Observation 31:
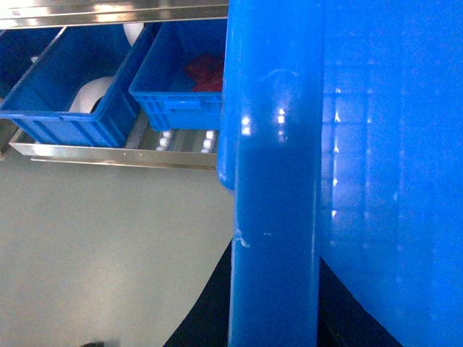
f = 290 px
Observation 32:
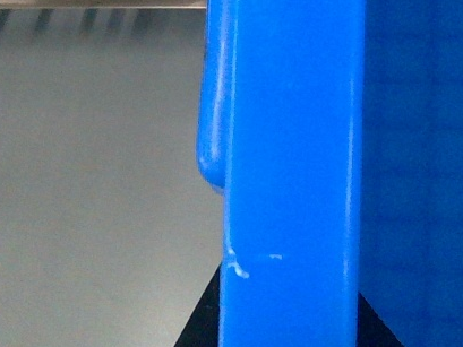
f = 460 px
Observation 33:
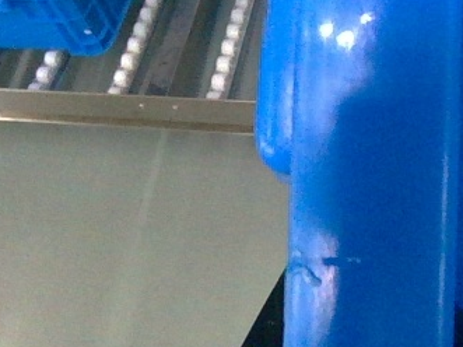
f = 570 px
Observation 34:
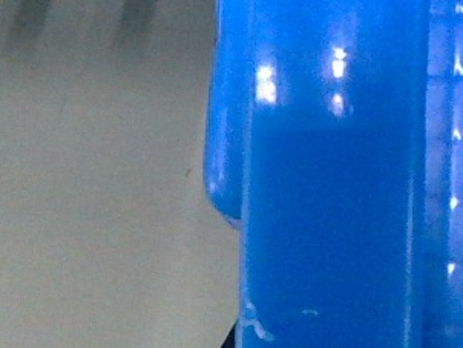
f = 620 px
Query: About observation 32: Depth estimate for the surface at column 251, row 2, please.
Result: ~6.3 centimetres
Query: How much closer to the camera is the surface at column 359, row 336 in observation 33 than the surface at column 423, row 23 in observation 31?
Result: 15.9 centimetres
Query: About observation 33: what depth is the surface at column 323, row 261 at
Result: ~6.2 centimetres
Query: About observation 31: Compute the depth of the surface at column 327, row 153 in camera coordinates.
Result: ~22.1 centimetres
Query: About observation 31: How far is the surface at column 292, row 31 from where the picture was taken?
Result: ~6.4 centimetres
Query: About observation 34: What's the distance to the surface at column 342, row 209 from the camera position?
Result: ~6.1 centimetres
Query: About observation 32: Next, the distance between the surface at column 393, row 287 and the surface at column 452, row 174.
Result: ~5.7 centimetres
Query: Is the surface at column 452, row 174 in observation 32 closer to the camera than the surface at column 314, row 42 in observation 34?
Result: No
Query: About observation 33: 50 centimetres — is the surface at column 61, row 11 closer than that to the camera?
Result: No
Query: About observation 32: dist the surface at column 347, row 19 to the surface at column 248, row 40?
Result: ~1.4 centimetres
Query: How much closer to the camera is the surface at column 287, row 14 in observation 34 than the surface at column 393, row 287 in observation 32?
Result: 13.6 centimetres
